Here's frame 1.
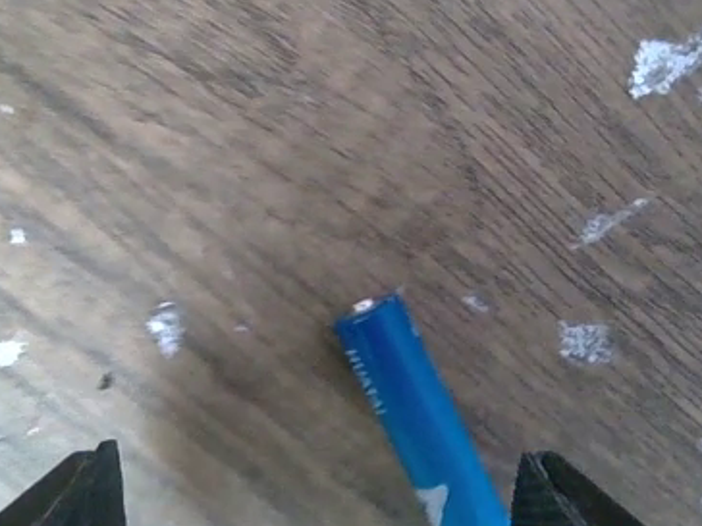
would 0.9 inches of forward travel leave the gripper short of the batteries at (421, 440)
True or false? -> False
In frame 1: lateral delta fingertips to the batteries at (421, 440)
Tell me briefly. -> Roughly 0.5 inches to the right for the batteries at (421, 440).
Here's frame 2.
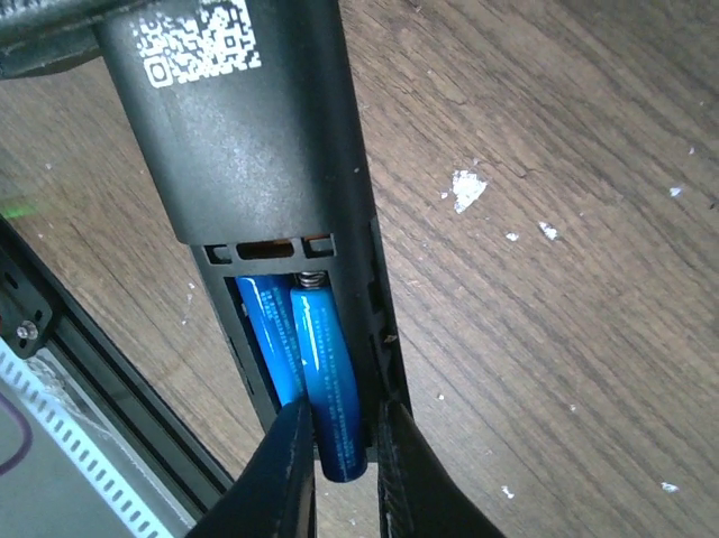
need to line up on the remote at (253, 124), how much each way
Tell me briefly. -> It needs 0.7 inches to the left and 2.5 inches up.
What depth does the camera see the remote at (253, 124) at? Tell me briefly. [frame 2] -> 2.6 inches from the camera.
